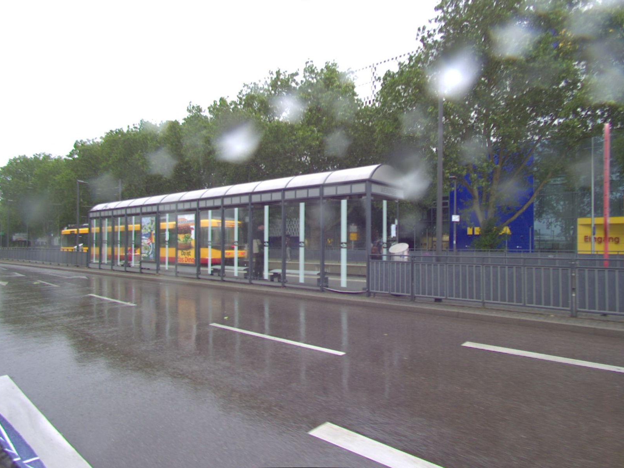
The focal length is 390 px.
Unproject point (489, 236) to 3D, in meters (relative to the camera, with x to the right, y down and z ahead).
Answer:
(13.63, 0.16, 30.00)

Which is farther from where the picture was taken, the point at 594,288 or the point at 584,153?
the point at 584,153

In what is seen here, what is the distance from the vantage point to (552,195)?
161ft

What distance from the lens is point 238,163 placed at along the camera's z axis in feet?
136

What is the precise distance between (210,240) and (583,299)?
10.3 meters

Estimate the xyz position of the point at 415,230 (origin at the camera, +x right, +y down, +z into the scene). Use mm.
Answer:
(11366, -350, 43068)

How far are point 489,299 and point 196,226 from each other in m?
9.64

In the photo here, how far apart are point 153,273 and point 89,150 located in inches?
1875

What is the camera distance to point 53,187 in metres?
66.4

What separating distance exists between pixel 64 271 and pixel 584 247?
53046mm

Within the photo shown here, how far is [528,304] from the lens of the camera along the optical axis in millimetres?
6846

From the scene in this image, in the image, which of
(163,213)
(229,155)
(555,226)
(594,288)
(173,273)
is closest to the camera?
(594,288)

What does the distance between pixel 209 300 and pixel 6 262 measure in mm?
26299

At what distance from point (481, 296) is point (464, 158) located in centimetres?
2122

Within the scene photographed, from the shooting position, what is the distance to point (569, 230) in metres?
48.2

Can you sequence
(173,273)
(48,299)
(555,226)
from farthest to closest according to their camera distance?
1. (555,226)
2. (173,273)
3. (48,299)

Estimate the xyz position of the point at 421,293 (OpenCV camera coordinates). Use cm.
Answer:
(229, 120, 814)

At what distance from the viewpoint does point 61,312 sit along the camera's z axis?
26.9ft

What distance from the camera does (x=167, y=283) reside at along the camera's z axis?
1335cm

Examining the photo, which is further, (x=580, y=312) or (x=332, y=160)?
(x=332, y=160)

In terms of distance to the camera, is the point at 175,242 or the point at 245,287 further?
the point at 175,242

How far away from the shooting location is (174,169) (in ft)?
174

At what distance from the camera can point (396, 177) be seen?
9971 mm
